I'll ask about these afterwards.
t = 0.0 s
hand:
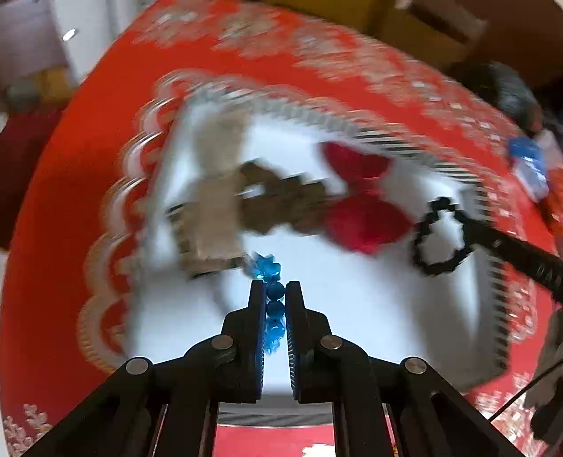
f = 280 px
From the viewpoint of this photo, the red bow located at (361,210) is 204 millimeters away.
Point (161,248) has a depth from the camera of 168 millimeters.
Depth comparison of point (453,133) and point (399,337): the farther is point (453,133).
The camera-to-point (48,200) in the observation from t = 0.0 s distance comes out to 155 millimeters.
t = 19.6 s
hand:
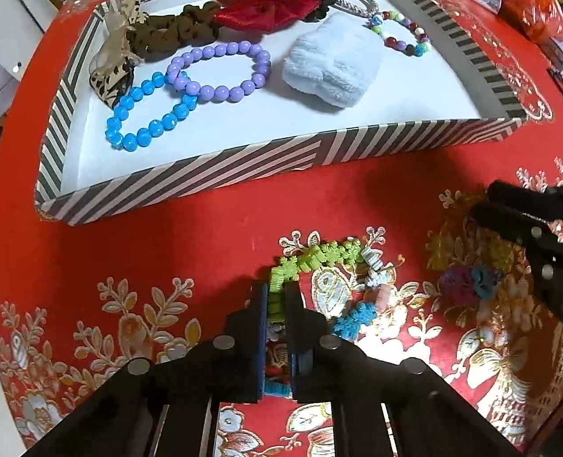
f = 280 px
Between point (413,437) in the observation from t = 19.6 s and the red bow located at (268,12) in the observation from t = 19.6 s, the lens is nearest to point (413,437) in the observation from t = 19.6 s.
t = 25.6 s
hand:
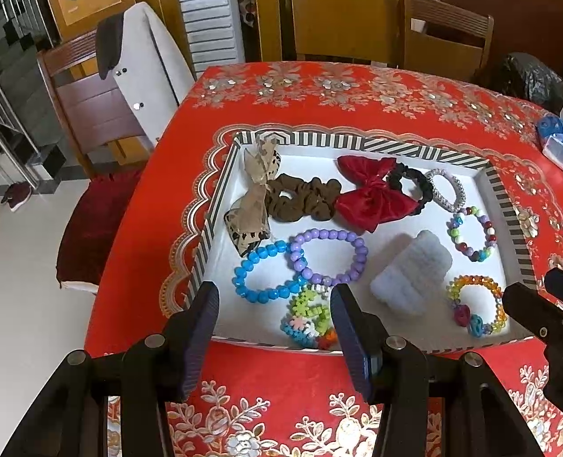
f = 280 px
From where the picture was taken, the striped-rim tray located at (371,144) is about 292 millimeters away.
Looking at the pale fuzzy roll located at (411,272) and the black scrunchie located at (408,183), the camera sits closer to the pale fuzzy roll.
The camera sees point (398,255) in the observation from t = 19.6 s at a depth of 138 millimeters.
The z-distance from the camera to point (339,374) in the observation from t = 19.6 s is 68 millimeters.
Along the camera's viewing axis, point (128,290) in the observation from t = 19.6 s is 125 millimeters out.
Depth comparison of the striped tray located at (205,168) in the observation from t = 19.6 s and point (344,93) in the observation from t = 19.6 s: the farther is point (344,93) in the observation from t = 19.6 s.
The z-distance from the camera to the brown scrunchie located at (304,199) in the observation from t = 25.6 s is 268 millimeters.
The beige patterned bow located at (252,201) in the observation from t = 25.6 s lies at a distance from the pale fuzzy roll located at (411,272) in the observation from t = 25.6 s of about 149 millimeters.
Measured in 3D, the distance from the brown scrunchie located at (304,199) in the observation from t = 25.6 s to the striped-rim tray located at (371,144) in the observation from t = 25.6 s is 108 millimeters.
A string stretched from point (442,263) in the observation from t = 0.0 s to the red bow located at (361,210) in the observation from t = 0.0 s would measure 98 millimeters.
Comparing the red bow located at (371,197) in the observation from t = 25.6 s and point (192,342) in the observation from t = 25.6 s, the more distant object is the red bow located at (371,197) in the observation from t = 25.6 s.
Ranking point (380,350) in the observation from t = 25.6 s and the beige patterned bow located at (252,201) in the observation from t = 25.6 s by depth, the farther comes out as the beige patterned bow located at (252,201) in the observation from t = 25.6 s.
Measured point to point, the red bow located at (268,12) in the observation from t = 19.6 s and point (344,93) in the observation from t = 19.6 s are 102 millimeters apart.
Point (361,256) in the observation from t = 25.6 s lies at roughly 244 millimeters from the camera.
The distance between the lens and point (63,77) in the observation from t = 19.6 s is 121 millimeters.
